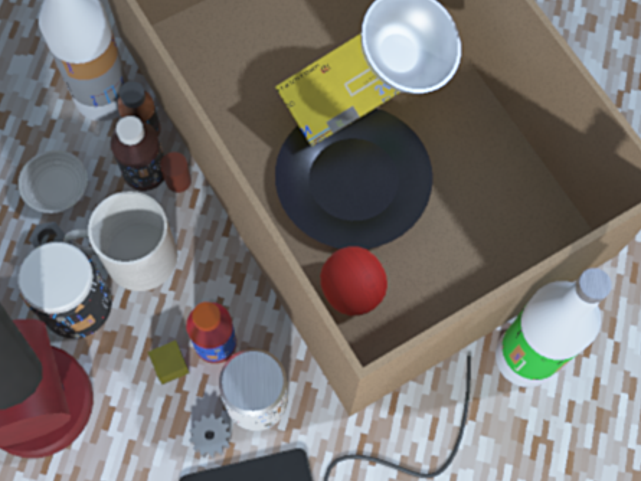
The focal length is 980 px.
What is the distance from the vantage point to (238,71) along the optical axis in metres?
1.313

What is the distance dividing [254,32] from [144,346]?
0.454m

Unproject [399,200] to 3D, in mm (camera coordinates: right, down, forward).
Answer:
(101, -51, 1246)

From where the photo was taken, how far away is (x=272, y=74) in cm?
131.3

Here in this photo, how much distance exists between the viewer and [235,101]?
1.298m

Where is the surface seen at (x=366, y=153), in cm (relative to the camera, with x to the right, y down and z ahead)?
(6.0, -11.4, 127.2)

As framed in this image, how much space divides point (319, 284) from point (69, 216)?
32.7 centimetres

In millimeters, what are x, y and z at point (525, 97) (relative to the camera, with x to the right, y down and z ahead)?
(259, -182, 1229)

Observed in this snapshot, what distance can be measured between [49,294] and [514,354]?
52.3 centimetres

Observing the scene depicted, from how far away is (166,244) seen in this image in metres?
1.141

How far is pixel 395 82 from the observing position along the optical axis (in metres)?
1.185

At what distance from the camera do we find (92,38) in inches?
43.91

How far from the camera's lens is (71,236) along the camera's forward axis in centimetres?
114.3

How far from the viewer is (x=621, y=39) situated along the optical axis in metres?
1.345

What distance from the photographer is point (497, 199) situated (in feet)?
4.126
